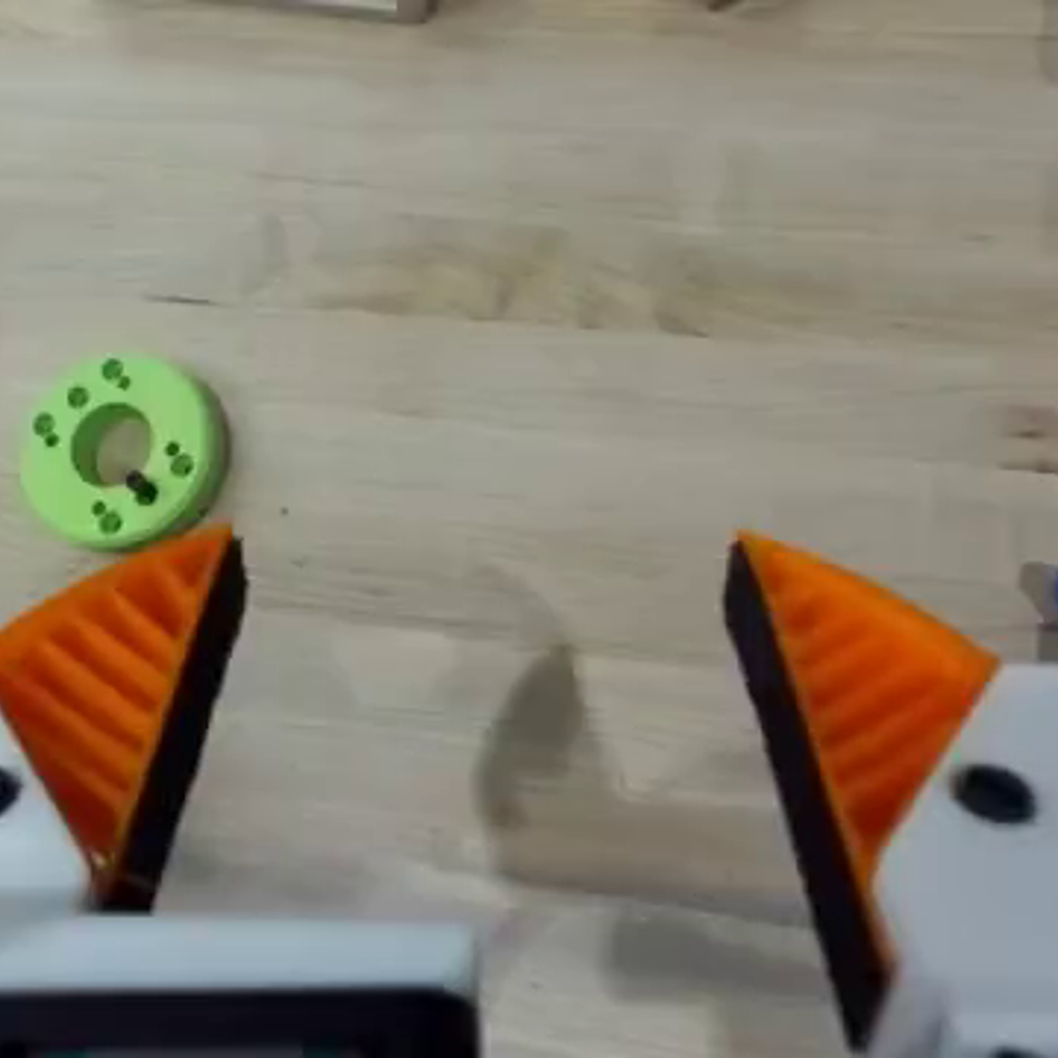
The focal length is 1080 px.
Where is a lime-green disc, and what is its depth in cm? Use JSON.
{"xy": [127, 512], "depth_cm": 45.1}
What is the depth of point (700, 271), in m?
0.454
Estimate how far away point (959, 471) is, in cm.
41.7
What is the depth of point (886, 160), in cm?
45.1
